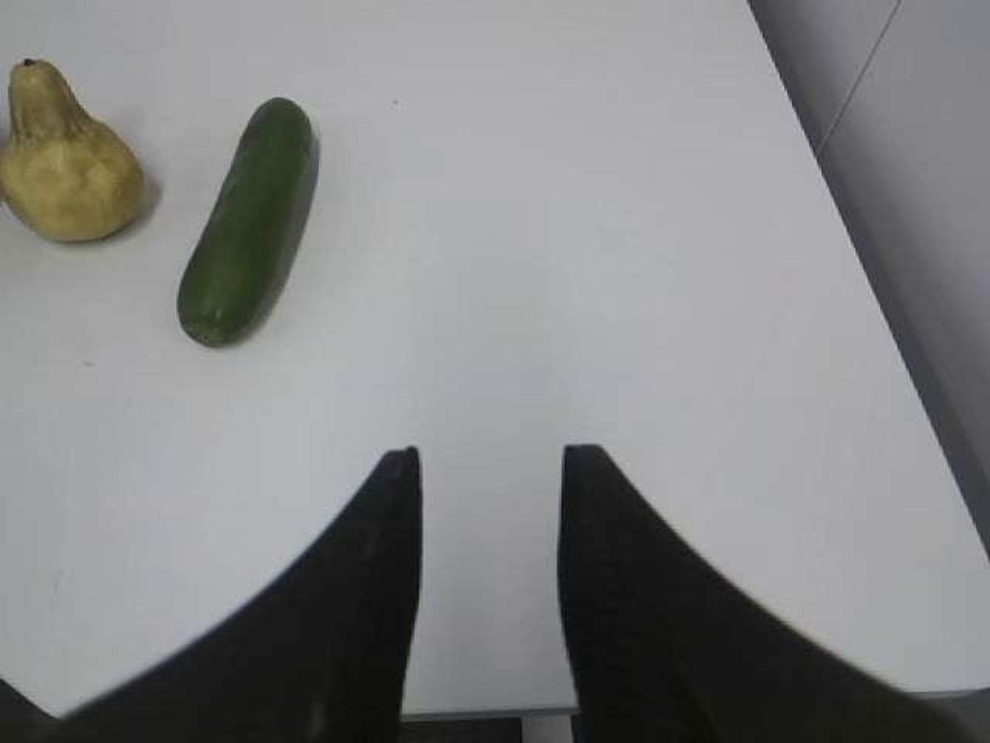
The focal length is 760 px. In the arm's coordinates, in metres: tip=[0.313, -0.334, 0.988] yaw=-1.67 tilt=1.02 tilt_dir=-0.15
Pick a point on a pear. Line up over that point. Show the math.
Pear: at (64, 163)
Spot straight below the gripper: (433, 716)
Error right in the image ≈ -0.193 m
Error up in the image ≈ 0.247 m
Image right, in the arm's axes = (cos(yaw), sin(yaw)) = (cos(-1.67), sin(-1.67)) = (-0.099, -0.995)
Image up, in the arm's axes = (-sin(yaw), cos(yaw)) = (0.995, -0.099)
Move = error right × image right + error up × image up = -0.193 × (-0.099, -0.995) + 0.247 × (0.995, -0.099) = (0.265, 0.168) m
Goal = tip + move = (0.313, -0.334) + (0.265, 0.168) = (0.578, -0.166) m
Length of the move = √(0.265² + 0.168²) = 0.314 m
Already lined up (within 0.02 m)? 0.314 ≥ 0.02, so no
